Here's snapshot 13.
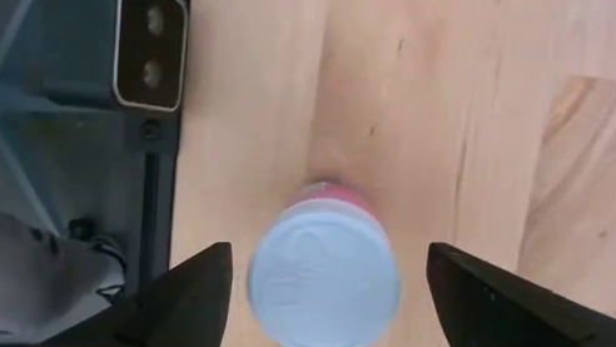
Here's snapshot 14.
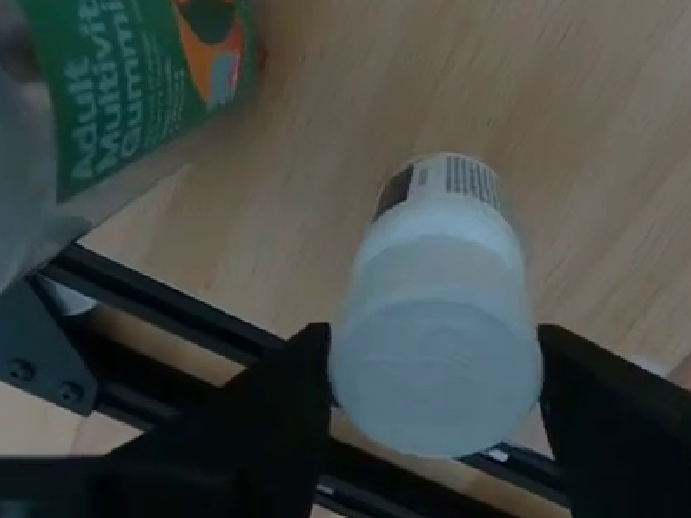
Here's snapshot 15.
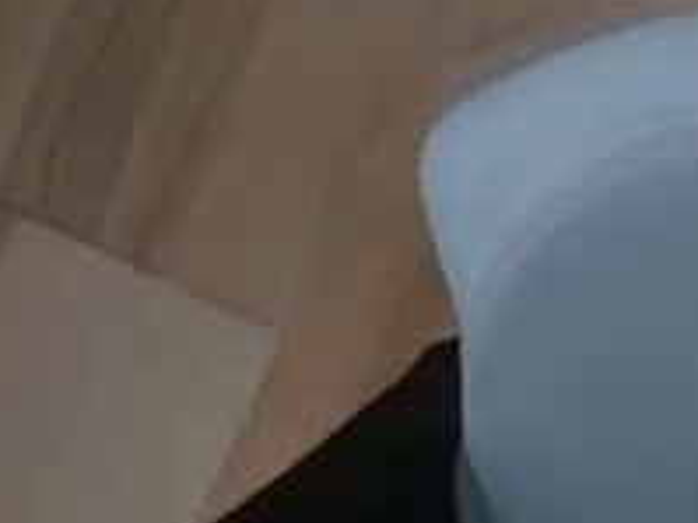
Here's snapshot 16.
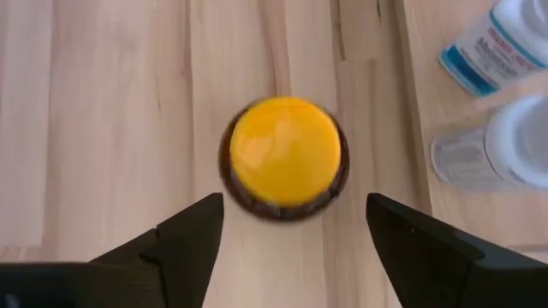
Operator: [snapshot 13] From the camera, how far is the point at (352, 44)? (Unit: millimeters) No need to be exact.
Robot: 162 mm.
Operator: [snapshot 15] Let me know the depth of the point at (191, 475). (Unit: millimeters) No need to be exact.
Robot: 179 mm.
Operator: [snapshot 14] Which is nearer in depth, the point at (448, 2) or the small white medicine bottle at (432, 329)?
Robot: The small white medicine bottle at (432, 329).
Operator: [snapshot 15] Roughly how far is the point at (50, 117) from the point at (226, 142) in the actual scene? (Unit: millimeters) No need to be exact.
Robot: 24 mm.
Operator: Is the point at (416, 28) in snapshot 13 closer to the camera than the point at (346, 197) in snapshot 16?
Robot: Yes.
